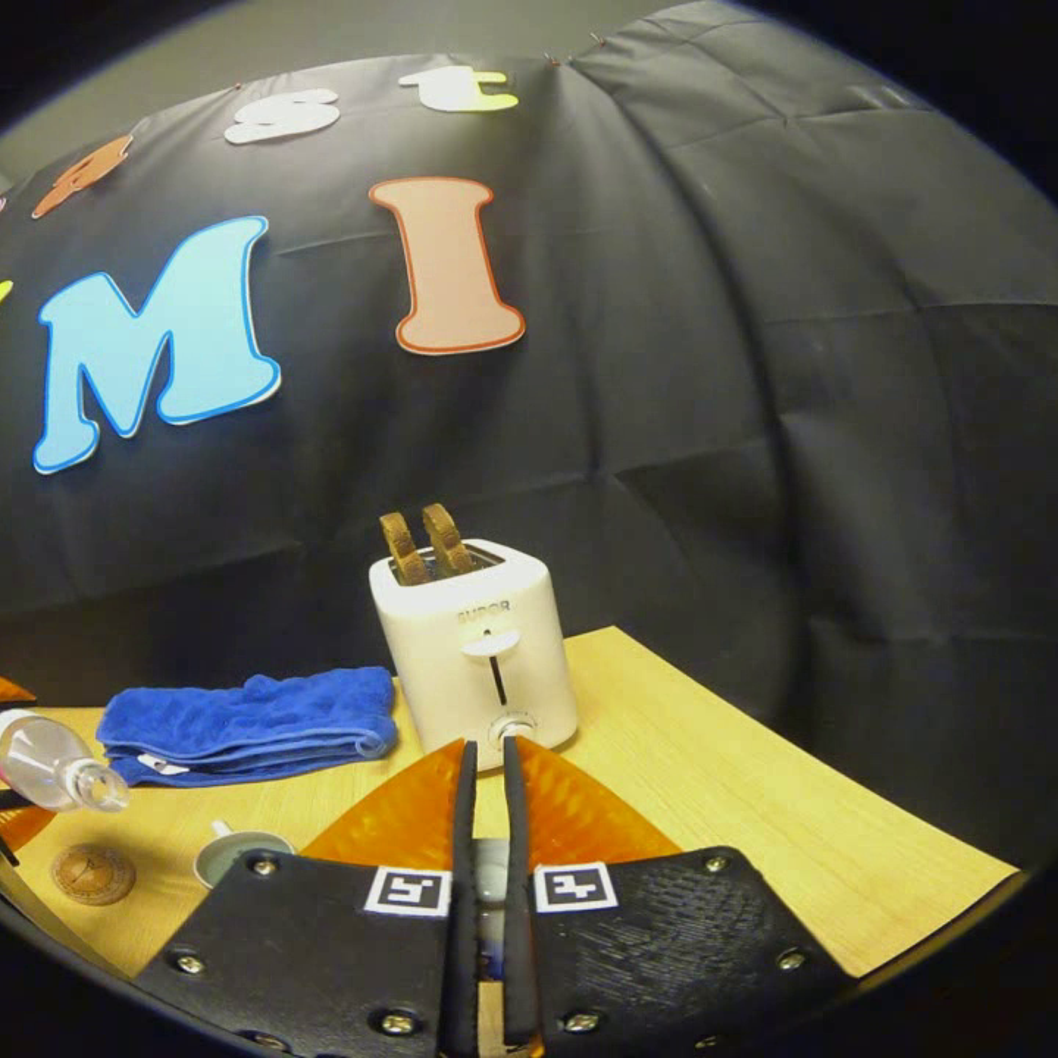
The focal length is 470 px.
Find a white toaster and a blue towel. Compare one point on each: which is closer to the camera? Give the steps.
White toaster: pixel (472, 626), depth ~ 29.1 cm
Blue towel: pixel (276, 729), depth ~ 36.1 cm
Comparison: 29.1 < 36.1
Answer: white toaster
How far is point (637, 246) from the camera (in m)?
0.475
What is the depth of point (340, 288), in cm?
45.0
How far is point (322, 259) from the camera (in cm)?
43.8
